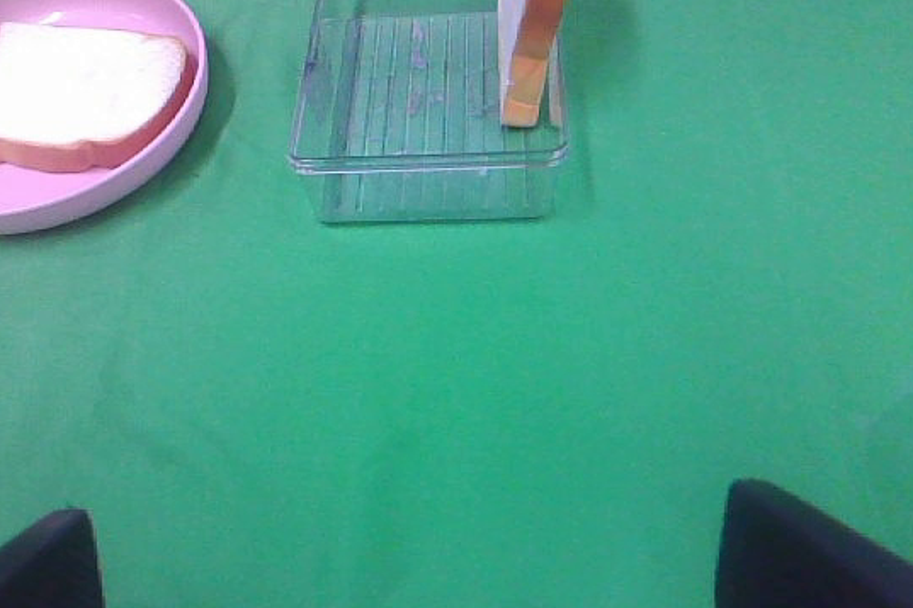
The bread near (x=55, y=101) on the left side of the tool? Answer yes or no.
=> Yes
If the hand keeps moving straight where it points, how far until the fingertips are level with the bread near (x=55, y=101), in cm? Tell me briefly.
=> Around 37.9cm to go.
